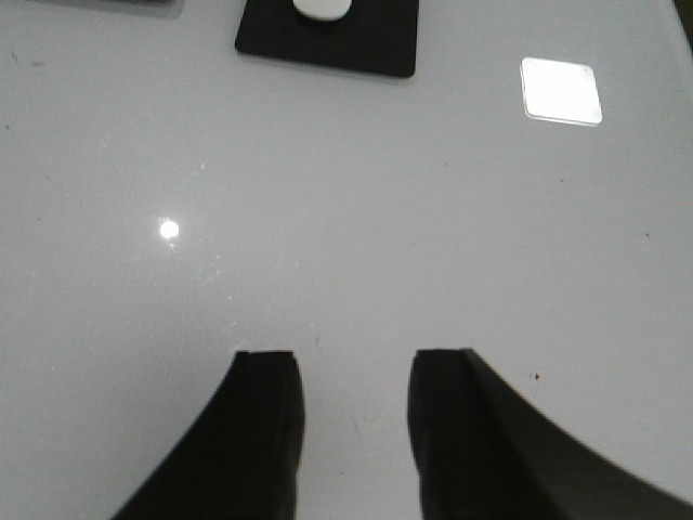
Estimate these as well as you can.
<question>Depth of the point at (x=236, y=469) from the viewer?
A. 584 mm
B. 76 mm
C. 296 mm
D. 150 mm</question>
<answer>B. 76 mm</answer>
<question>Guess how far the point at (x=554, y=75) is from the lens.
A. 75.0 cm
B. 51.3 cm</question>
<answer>B. 51.3 cm</answer>
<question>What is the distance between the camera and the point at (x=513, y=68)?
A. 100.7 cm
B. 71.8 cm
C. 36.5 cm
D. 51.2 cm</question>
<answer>D. 51.2 cm</answer>
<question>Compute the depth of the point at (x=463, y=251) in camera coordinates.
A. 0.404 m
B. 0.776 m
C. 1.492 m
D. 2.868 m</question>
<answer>A. 0.404 m</answer>
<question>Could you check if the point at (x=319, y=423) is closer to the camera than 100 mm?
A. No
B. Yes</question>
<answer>A. No</answer>
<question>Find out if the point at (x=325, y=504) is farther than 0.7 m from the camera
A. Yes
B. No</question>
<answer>B. No</answer>
